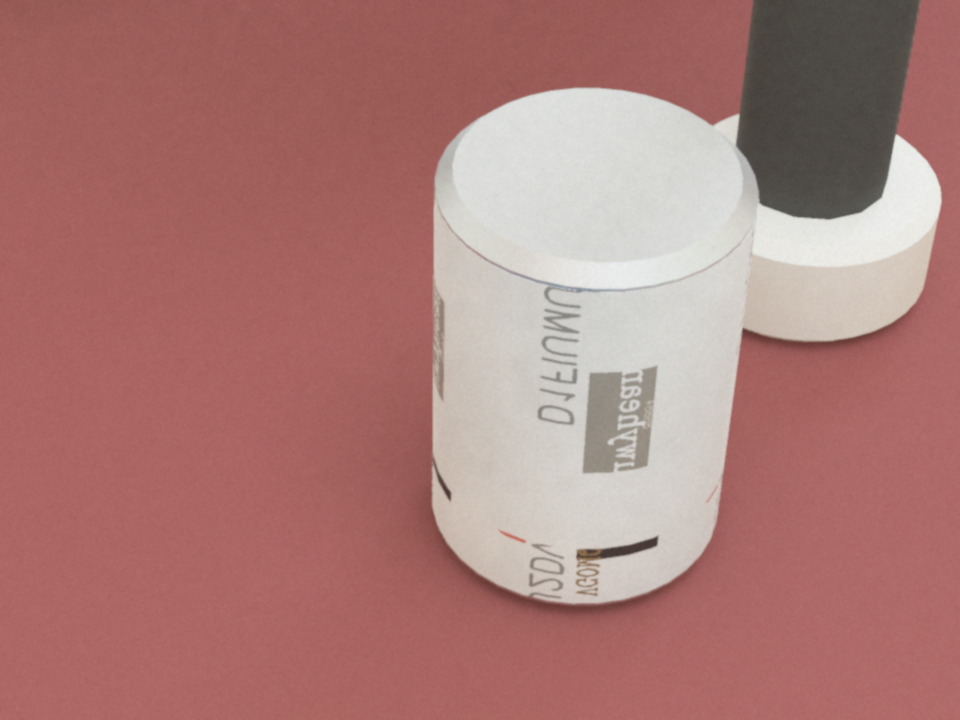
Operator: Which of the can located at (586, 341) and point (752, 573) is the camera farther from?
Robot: Point (752, 573).
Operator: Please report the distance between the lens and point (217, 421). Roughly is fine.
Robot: 58 centimeters.
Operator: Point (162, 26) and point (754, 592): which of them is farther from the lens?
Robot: Point (162, 26).
